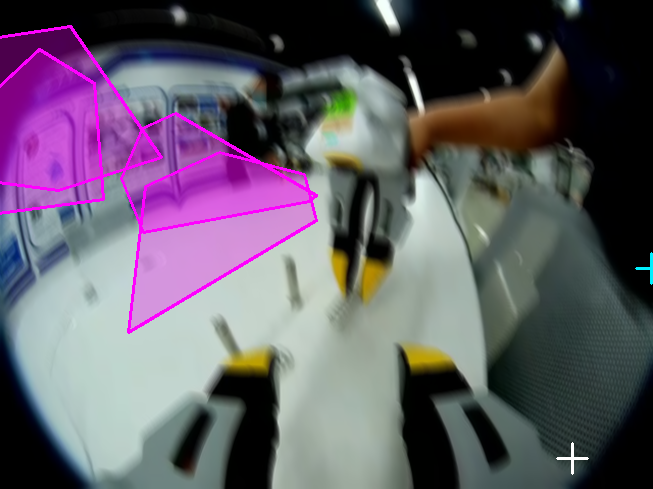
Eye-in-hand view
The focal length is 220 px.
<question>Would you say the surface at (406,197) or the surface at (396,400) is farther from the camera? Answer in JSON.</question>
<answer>{"value": "surface at (406,197)"}</answer>
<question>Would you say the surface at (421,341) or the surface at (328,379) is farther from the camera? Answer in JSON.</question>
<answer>{"value": "surface at (421,341)"}</answer>
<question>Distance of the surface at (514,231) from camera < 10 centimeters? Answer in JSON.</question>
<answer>{"value": false}</answer>
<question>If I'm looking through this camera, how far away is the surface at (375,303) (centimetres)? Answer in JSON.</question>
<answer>{"value_cm": 24.8}</answer>
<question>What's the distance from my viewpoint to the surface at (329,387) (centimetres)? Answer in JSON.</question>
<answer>{"value_cm": 15.3}</answer>
